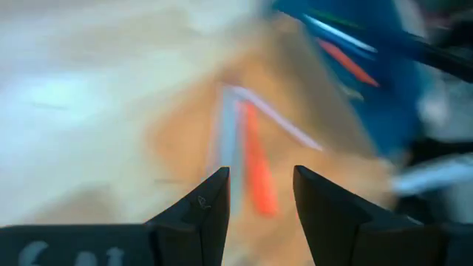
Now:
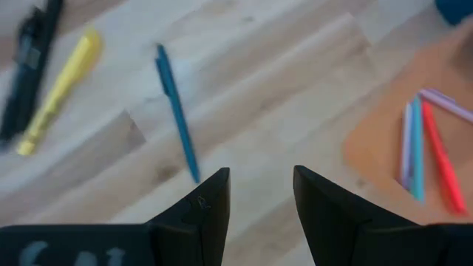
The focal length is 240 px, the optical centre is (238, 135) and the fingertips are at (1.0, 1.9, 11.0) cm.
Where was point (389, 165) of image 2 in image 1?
[195, 163]
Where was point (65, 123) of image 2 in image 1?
out of view
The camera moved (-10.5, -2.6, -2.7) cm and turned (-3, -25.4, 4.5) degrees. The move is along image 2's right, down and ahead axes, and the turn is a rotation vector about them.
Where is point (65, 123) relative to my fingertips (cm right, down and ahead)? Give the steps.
Same point in image 1: out of view, so can't triangulate
Depth ≈ 23.2 cm
Right of the camera ≈ -17.0 cm
Down from the camera ≈ -1.2 cm
From the fingertips = (right, down, depth) - fingertips = (-17.0, -1.2, 23.2) - (1.0, 1.9, 11.0) = (-18.0, -3.1, 12.2) cm
Between the fingers? no
